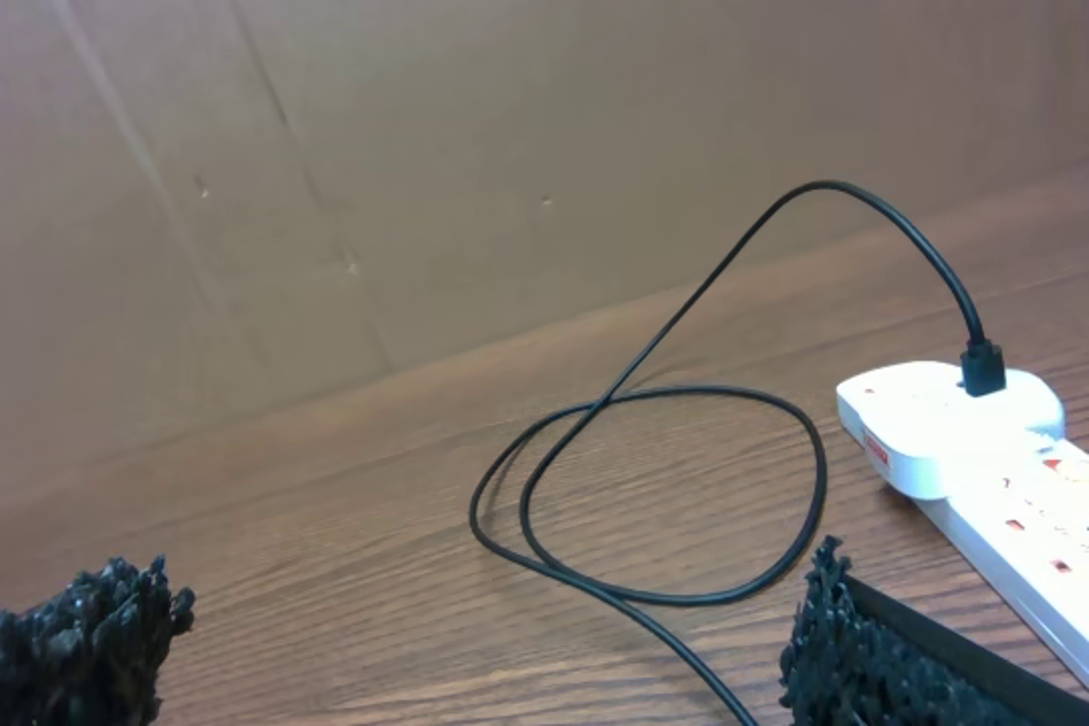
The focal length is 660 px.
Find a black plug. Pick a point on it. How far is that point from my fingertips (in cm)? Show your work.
Where the fingertips would meet: pixel (484, 600), depth ≈ 9.5 cm
Black plug: pixel (983, 359), depth ≈ 26.8 cm
Forward = object depth − fingertip depth = 26.8 − 9.5 = 17.3 cm
Right of the fingertips ≈ 20.6 cm
Down from the fingertips ≈ -3.5 cm
Distance = √(forward² + right² + down²) = √(17.3² + 20.6² + (-3.5)²) = 27.1 cm
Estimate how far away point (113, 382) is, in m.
0.687
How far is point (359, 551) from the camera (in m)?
0.421
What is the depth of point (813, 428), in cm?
37.1
